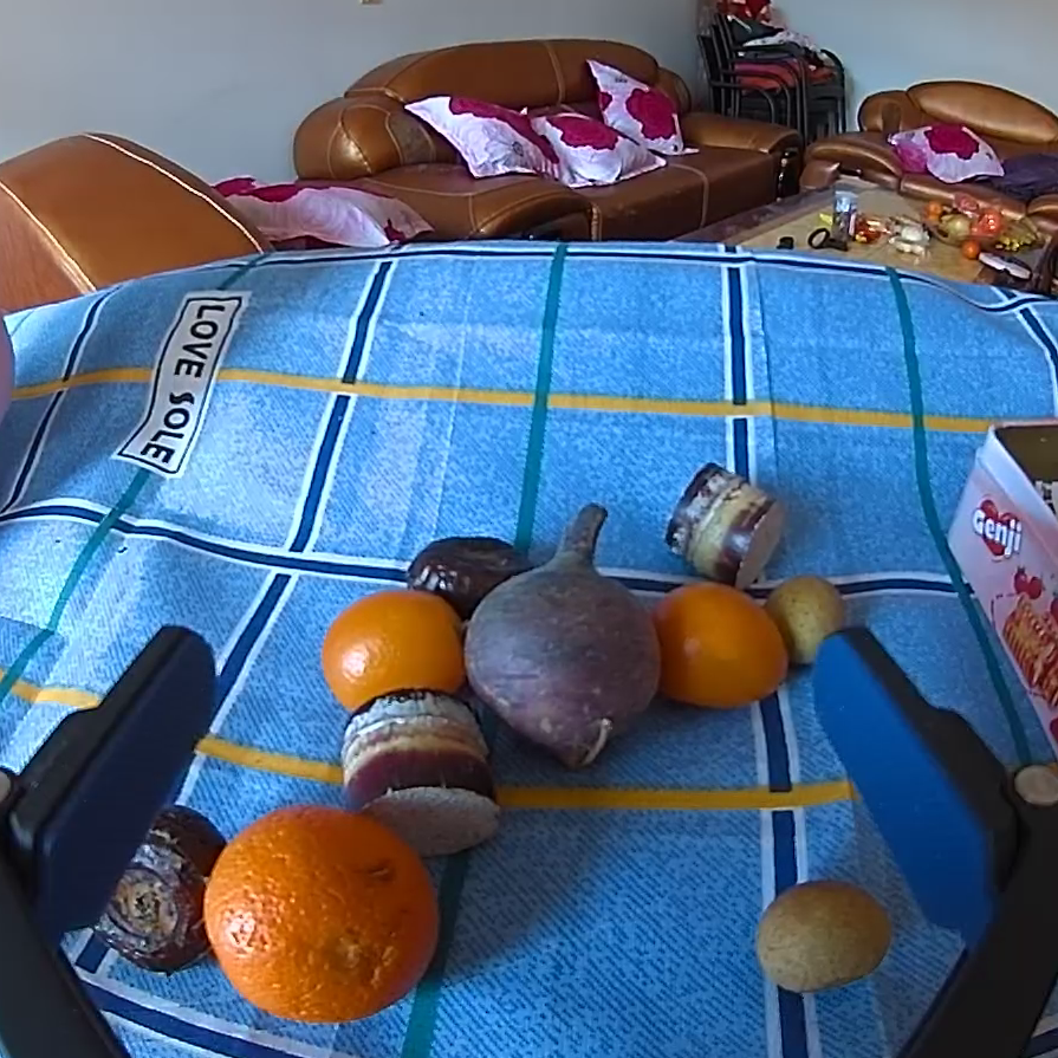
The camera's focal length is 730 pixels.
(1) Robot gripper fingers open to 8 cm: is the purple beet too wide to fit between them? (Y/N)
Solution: N
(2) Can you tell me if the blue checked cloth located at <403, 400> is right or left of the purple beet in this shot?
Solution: left
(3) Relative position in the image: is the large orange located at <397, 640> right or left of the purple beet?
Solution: left
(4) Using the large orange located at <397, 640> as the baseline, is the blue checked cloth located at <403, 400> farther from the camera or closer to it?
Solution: farther
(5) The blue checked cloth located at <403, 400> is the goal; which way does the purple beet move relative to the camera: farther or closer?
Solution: farther
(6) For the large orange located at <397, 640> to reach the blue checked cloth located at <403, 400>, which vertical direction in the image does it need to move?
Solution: up
